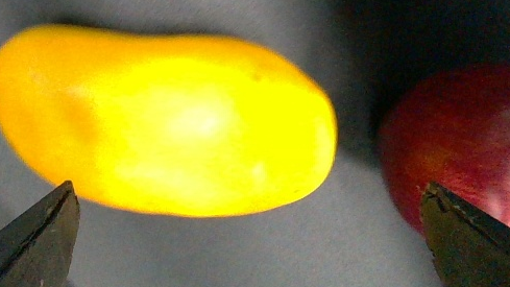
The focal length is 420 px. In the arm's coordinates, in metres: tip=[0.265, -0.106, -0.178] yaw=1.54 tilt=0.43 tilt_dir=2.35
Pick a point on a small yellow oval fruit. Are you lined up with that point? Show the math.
Small yellow oval fruit: at (198, 125)
Where the gripper would land: (207, 156)
Offset right in the image ≈ -0.002 m
Offset up in the image ≈ 0.009 m
Image right, in the arm's axes = (cos(yaw), sin(yaw)) = (cos(1.54), sin(1.54)) = (0.031, 1.000)
Image up, in the arm's axes = (-sin(yaw), cos(yaw)) = (-1.000, 0.031)
Move = offset right × image right + offset up × image up = -0.002 × (0.031, 1.000) + 0.009 × (-1.000, 0.031) = (-0.009, -0.002) m
Goal = tip + move = (0.265, -0.106) + (-0.009, -0.002) = (0.256, -0.108) m
Distance to move = √((-0.009)² + (-0.002)²) = 0.009 m
Lined up (within 0.02 m)? 0.009 < 0.02, so yes
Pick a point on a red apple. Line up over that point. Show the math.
Red apple: at (462, 133)
Where the gripper would land: (207, 156)
Offset right in the image ≈ 0.088 m
Offset up in the image ≈ 0.003 m
Image right, in the arm's axes = (cos(yaw), sin(yaw)) = (cos(1.54), sin(1.54)) = (0.031, 1.000)
Image up, in the arm's axes = (-sin(yaw), cos(yaw)) = (-1.000, 0.031)
Move = offset right × image right + offset up × image up = 0.088 × (0.031, 1.000) + 0.003 × (-1.000, 0.031) = (0.000, 0.088) m
Goal = tip + move = (0.265, -0.106) + (0.000, 0.088) = (0.265, -0.018) m
Distance to move = √(0.000² + 0.088²) = 0.088 m
Lined up before moving (within 0.02 m)? 0.088 ≥ 0.02, so no
